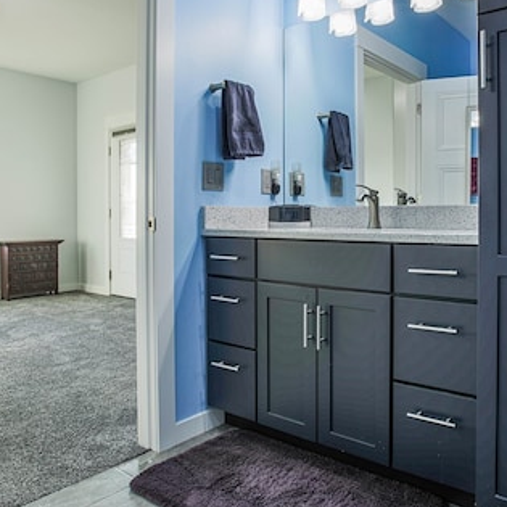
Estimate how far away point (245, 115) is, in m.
2.244
